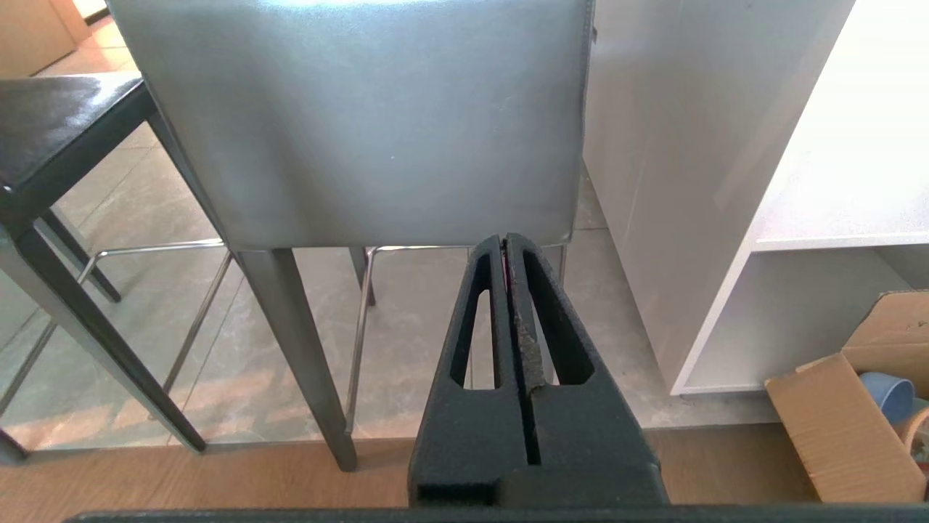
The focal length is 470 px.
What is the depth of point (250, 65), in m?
0.357
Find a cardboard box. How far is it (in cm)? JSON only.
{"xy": [862, 469], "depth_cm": 61.2}
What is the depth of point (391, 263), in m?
1.216
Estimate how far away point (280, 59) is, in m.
0.354
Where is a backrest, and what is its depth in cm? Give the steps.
Position in the image: (375, 117)
Edge pixels: (169, 124), (582, 124)
Size in the image = 582 − 169 = 413 px
True size ≈ 35.3 cm
Distance = focal length × true size / size in the image = 470 × 35.3 / 413 = 40.2 cm
